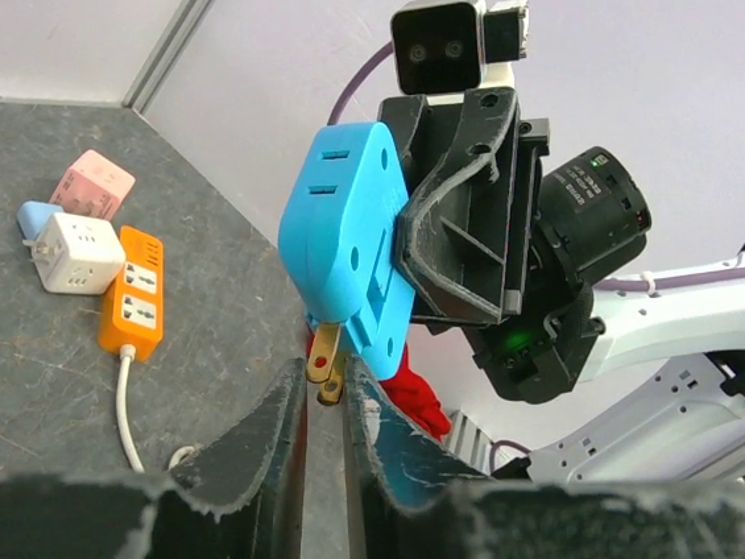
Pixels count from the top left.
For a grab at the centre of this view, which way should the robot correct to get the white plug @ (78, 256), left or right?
left
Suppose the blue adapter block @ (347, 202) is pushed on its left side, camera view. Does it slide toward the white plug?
no
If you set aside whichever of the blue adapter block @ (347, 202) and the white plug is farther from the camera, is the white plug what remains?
no
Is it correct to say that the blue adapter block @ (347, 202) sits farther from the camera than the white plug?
no
